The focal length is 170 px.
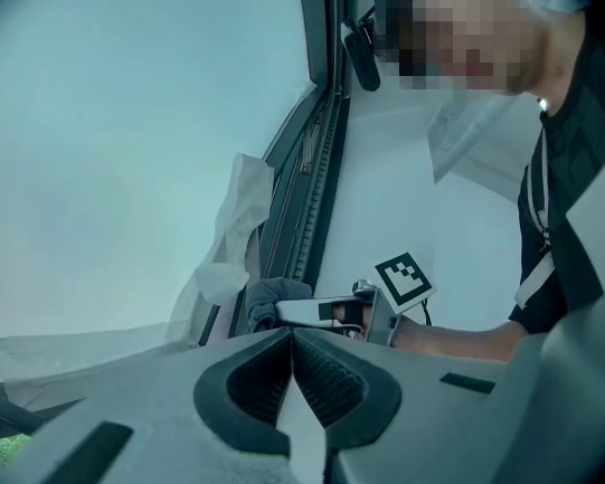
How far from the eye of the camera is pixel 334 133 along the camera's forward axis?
405 mm

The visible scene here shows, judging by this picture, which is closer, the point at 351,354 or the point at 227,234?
the point at 351,354

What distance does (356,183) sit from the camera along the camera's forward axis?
1.313 feet

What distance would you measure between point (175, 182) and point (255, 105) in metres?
0.231

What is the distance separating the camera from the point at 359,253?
0.359 meters

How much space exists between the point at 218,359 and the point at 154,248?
0.677 feet

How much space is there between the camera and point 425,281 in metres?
0.170

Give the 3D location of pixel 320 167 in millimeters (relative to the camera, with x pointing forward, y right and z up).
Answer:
(368, 42, 172)

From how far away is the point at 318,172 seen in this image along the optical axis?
1.193ft

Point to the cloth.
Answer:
(273,296)

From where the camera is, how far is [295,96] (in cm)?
38.0

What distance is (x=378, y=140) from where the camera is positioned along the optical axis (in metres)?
0.417

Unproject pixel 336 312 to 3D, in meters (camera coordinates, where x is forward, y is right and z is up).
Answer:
(0.176, 0.038, -0.077)

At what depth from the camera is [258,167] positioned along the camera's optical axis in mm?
297

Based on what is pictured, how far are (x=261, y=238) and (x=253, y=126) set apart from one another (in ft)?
0.783

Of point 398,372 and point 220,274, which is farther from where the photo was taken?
point 220,274

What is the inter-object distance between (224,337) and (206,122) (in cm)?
43.6
